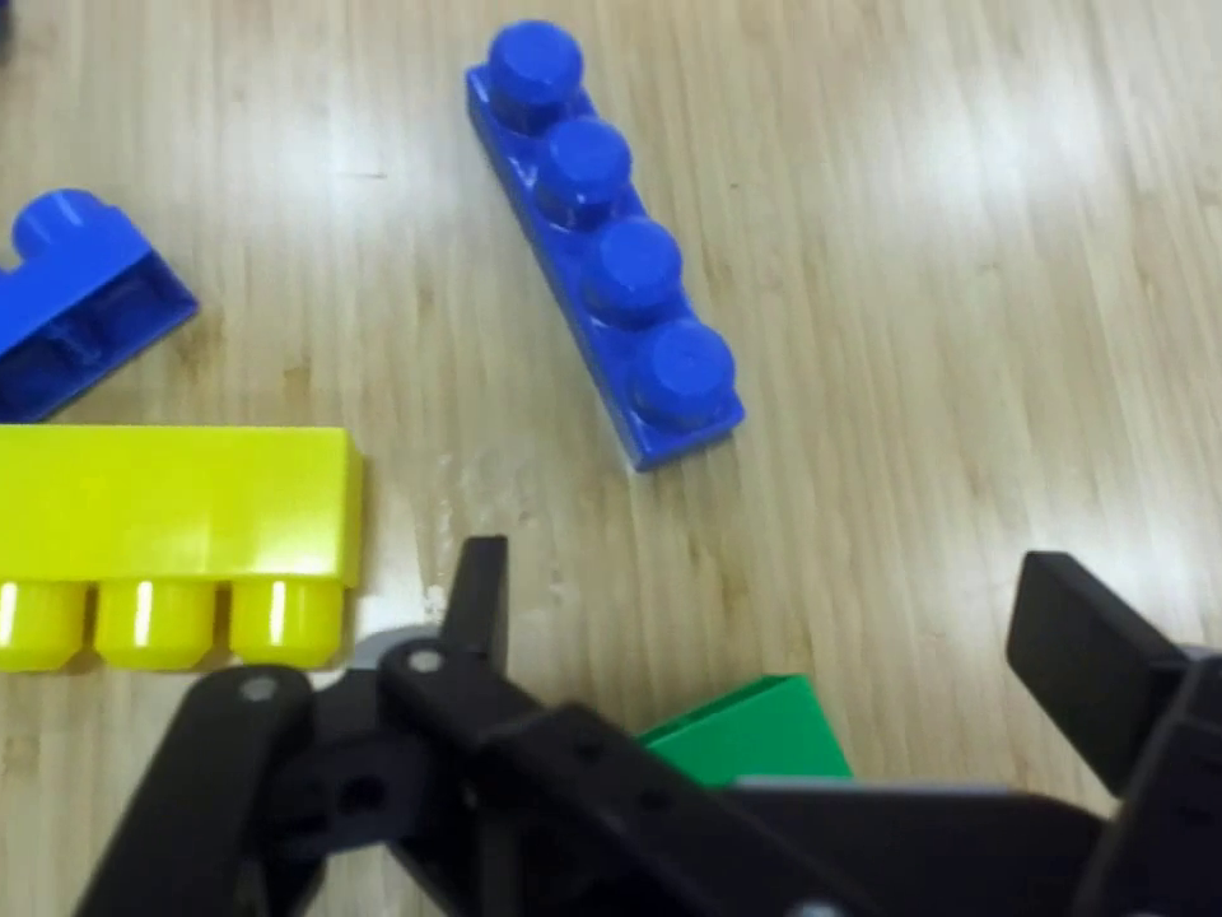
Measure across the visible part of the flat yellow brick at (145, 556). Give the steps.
True size ≈ 6.0 cm
Edge pixels: (145, 426), (145, 670)
Size in the image = 670 − 426 = 244 px
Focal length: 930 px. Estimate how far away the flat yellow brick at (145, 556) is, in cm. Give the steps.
Depth = focal length × true size / size in the image = 930 × 6.0 / 244 = 22.9 cm
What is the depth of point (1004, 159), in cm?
30.1
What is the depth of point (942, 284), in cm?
29.0
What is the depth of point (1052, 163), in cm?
30.3
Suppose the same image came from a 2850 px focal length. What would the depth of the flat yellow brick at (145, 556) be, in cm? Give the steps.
Depth = focal length × true size / size in the image = 2850 × 6.0 / 244 = 70.1 cm
